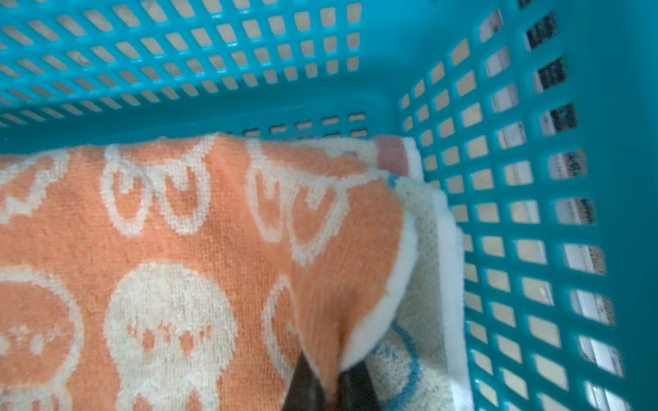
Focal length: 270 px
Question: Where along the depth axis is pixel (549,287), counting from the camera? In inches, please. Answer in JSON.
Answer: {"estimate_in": 3.0}

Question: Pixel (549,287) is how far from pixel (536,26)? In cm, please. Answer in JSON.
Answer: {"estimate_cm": 6.5}

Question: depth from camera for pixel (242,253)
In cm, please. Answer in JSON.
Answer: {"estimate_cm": 9.9}

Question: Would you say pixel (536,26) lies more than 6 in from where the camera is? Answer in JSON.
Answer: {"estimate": false}

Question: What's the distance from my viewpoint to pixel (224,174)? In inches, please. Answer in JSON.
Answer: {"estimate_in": 3.8}

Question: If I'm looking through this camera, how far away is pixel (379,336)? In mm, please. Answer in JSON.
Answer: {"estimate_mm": 72}

